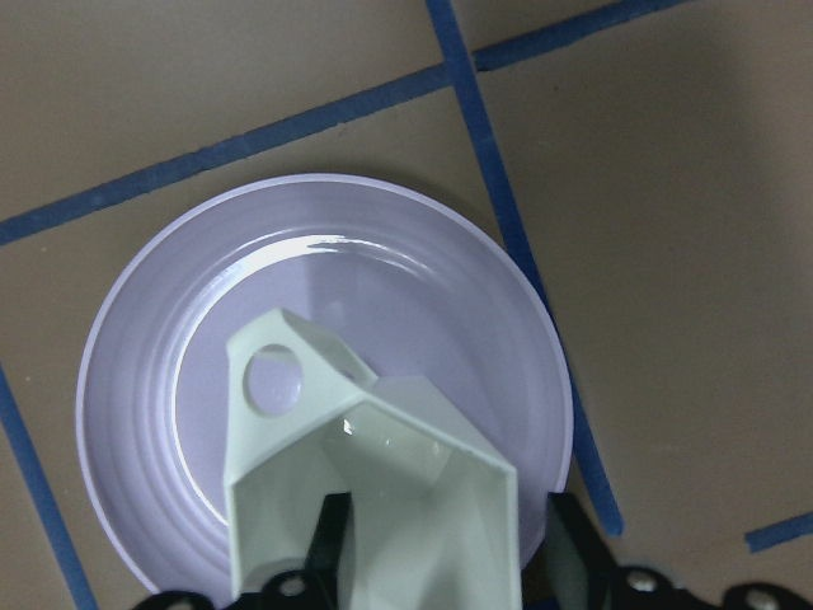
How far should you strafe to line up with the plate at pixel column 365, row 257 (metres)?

0.031 to the left

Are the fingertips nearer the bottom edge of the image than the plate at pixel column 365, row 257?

Yes

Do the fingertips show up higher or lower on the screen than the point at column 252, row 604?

Higher

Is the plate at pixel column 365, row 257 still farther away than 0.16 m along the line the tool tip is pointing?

No

